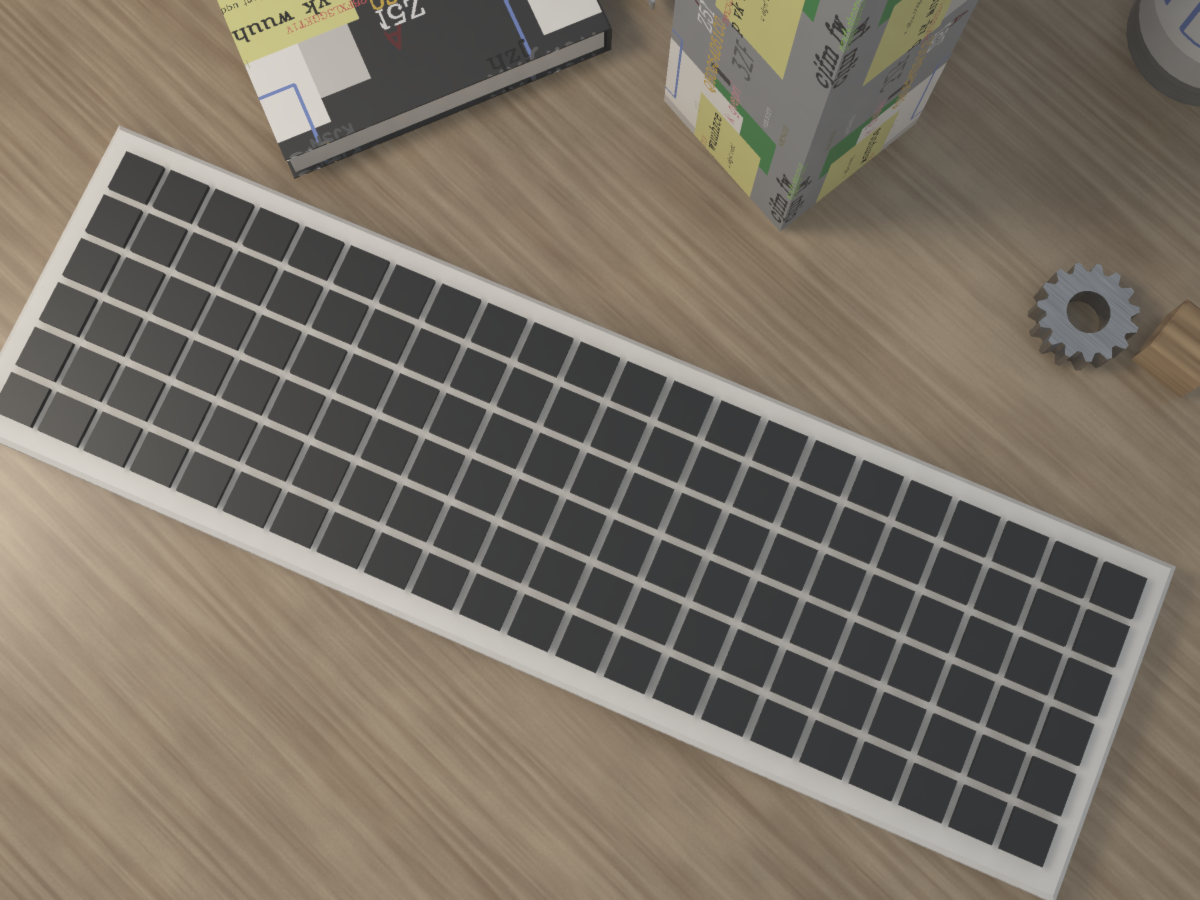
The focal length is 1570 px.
range to the keyboard seen at (584, 509) (cm): 57.5
depth to the gear seen at (1096, 297) (cm): 60.0
pixel (1046, 435) / the keyboard seen at (584, 509) distance (cm): 18.0
pixel (520, 593) distance to camera (cm): 57.2
pixel (1076, 268) observed depth (cm): 59.8
camera depth of pixel (531, 617) (cm): 56.7
spatial distance pixel (1076, 268) to the gear seen at (1096, 297) (cm): 1.4
Euclidean pixel (520, 593)–pixel (531, 617) (cm): 1.0
